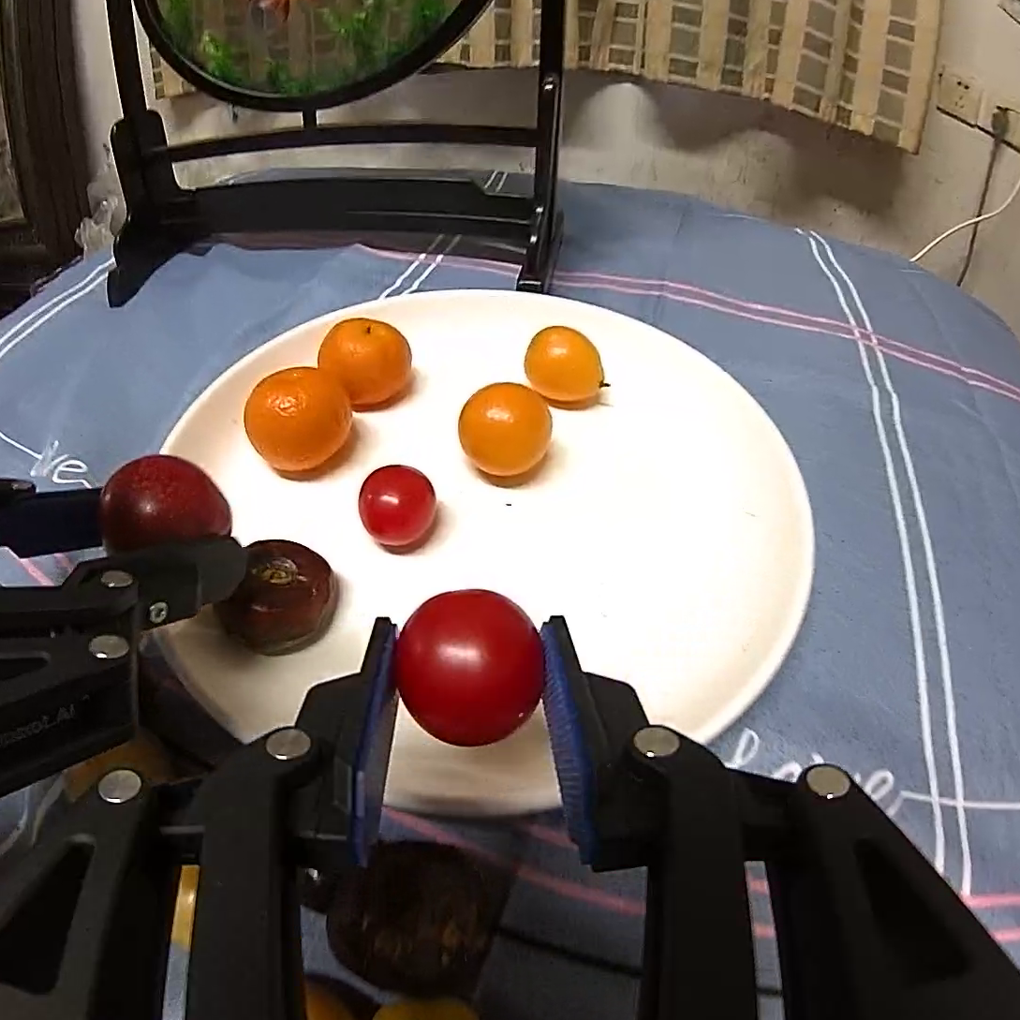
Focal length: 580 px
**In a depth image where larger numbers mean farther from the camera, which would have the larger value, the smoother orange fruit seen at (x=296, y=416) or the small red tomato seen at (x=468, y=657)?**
The smoother orange fruit.

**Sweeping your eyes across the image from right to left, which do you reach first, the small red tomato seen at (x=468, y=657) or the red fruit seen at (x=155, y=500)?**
The small red tomato.

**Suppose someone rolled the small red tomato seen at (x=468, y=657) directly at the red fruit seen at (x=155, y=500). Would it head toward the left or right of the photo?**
Left.

